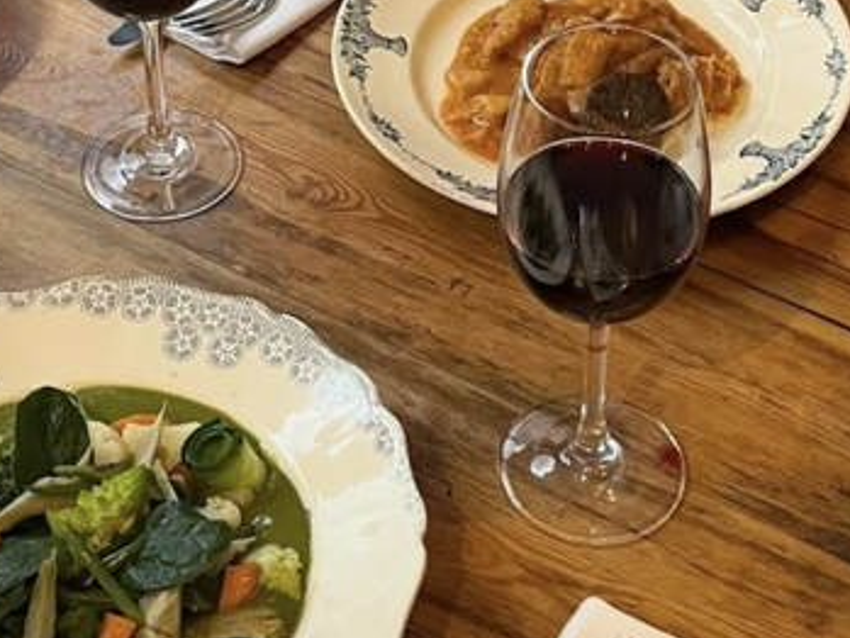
### In this image, is point (510,308) over 53 cm away from the camera?
yes

### What's the range from the camera to the wine glass at (600,259)?
98.8 cm

### How far do you reckon the wine glass at (600,259) is from point (510,308)?
15.0 cm

### Say which is nearer to the lens: point (356,222) or point (636,198).
point (636,198)

